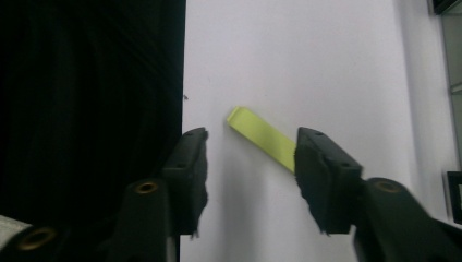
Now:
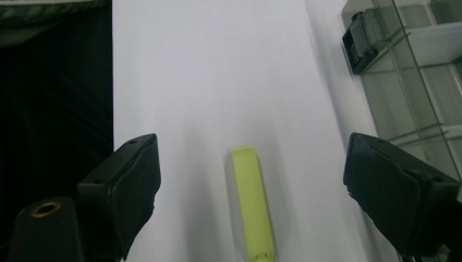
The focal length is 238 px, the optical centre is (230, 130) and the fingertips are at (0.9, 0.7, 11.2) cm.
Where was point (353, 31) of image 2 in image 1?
out of view
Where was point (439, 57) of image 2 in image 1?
out of view
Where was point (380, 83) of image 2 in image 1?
[459, 25]
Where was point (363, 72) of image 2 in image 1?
[444, 13]
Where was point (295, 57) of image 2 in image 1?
out of view
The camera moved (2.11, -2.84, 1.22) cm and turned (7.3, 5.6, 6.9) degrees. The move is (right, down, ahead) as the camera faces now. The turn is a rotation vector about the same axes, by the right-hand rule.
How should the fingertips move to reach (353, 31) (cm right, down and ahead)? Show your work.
In image 1: out of view, so can't triangulate
Estimated depth ≈ 13.4 cm
Right of the camera = (x - centre x) · depth / focal length = (353 - 230) · 13.4 / 238 = 6.9 cm
Down from the camera = (y - centre y) · depth / focal length = (31 - 130) · 13.4 / 238 = -5.6 cm
From the fingertips = (right, down, depth) - fingertips = (6.9, -5.6, 13.4) - (0.9, 0.7, 11.2) = (6.0, -6.3, 2.2) cm
Would the fingertips close on that exact spot? no
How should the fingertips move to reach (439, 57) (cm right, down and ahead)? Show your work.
In image 1: out of view, so can't triangulate
Estimated depth ≈ 14.1 cm
Right of the camera = (x - centre x) · depth / focal length = (439 - 230) · 14.1 / 238 = 12.4 cm
Down from the camera = (y - centre y) · depth / focal length = (57 - 130) · 14.1 / 238 = -4.3 cm
From the fingertips = (right, down, depth) - fingertips = (12.4, -4.3, 14.1) - (0.9, 0.7, 11.2) = (11.5, -5.0, 2.9) cm
Would the fingertips close on that exact spot? no
